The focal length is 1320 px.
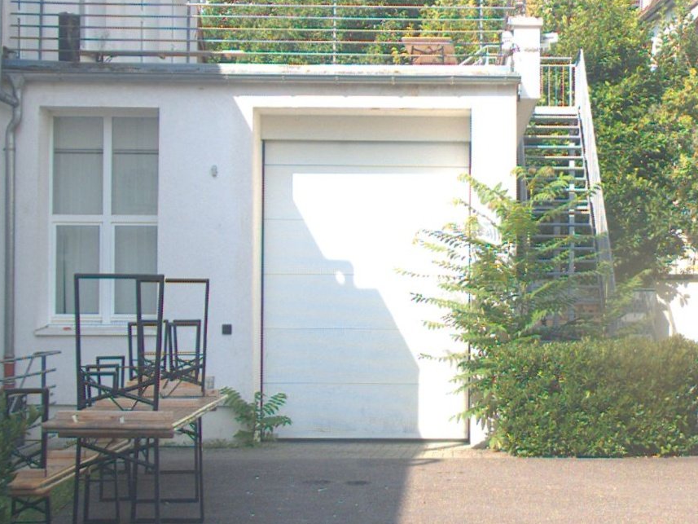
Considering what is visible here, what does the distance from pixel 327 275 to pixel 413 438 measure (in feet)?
6.83

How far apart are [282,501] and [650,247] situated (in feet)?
56.5

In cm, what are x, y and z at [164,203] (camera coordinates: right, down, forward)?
(-203, -62, 1499)

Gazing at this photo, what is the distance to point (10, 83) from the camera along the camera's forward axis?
596 inches

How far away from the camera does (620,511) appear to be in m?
9.37

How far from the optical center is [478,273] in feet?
46.5

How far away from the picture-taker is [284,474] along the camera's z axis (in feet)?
37.4

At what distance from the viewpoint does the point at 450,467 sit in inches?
464

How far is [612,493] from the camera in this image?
10.2 metres

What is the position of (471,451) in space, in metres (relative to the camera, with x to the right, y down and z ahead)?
(1.30, 1.90, 13.82)

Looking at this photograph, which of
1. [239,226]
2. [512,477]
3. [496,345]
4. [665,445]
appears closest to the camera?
[512,477]

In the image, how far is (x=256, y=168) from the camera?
15.0 m

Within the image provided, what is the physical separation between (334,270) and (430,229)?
1216 mm

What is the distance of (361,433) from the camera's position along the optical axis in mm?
15498

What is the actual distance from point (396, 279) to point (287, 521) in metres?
6.75

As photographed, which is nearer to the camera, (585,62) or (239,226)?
(239,226)

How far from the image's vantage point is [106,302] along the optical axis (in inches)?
609

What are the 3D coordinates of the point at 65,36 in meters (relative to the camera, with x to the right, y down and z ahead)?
(-3.72, -2.85, 18.03)

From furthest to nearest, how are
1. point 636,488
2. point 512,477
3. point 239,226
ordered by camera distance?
point 239,226
point 512,477
point 636,488

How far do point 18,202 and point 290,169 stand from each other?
3032 mm

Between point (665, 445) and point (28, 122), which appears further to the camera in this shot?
point (28, 122)

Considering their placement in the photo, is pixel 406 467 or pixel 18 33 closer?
pixel 406 467

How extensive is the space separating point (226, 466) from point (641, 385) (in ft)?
13.1
